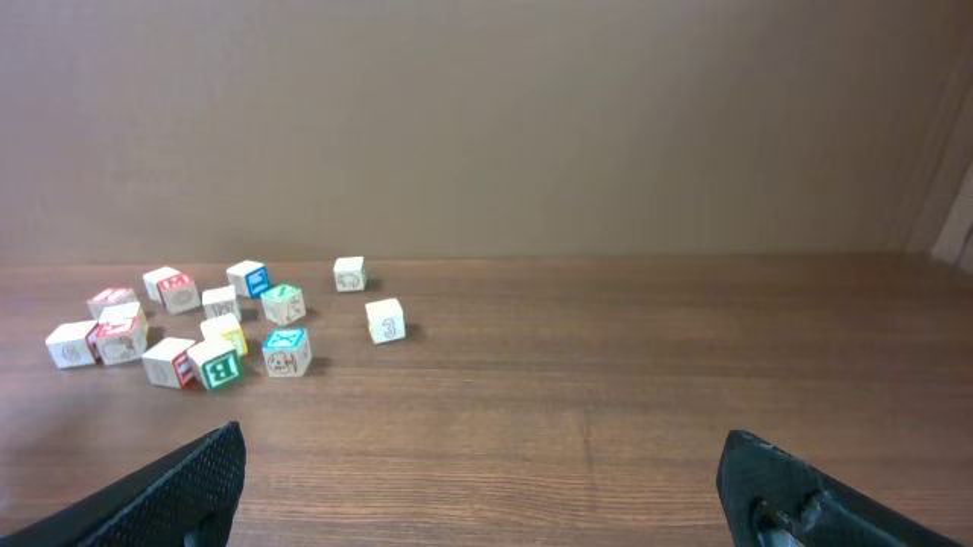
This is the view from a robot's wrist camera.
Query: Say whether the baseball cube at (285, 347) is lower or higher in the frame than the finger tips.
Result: higher
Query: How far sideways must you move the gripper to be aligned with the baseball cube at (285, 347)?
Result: left 6.5 inches
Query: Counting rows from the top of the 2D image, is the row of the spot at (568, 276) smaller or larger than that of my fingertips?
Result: smaller
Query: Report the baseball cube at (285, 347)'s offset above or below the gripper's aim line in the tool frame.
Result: down 6.1 inches
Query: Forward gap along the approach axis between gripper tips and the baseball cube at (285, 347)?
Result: 10.8 inches
